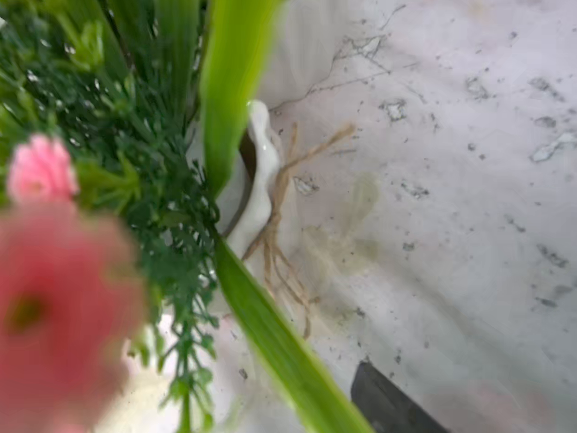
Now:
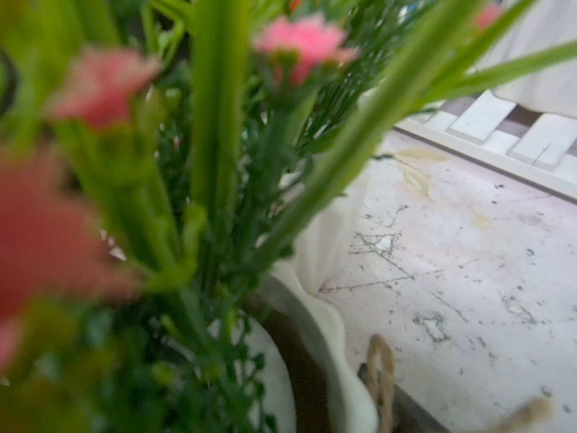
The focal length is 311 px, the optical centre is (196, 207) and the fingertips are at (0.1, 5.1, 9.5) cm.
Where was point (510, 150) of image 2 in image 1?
out of view
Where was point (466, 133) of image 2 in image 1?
out of view
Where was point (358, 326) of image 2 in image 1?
[332, 117]
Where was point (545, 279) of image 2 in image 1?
[516, 58]
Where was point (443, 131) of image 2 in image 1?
out of view
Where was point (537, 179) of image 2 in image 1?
out of view
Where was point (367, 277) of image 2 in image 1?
[348, 77]
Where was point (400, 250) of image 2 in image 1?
[385, 49]
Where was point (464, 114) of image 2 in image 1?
out of view
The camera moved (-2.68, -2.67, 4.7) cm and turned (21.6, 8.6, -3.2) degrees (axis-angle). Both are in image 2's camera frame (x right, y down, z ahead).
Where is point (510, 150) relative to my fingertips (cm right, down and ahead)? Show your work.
Match in image 1: out of view, so can't triangulate
Depth ≈ 17.7 cm
Right of the camera ≈ 17.9 cm
Down from the camera ≈ -3.0 cm
From the fingertips = (right, down, depth) - fingertips = (17.9, -3.0, 17.7) - (0.1, 5.1, 9.5) = (17.8, -8.1, 8.2) cm
Is that point where the fingertips would close? no
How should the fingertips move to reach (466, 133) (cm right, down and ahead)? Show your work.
Match in image 1: out of view, so can't triangulate
Depth ≈ 18.8 cm
Right of the camera ≈ 16.4 cm
Down from the camera ≈ -4.2 cm
From the fingertips = (right, down, depth) - fingertips = (16.4, -4.2, 18.8) - (0.1, 5.1, 9.5) = (16.3, -9.3, 9.3) cm
Is that point where the fingertips would close? no
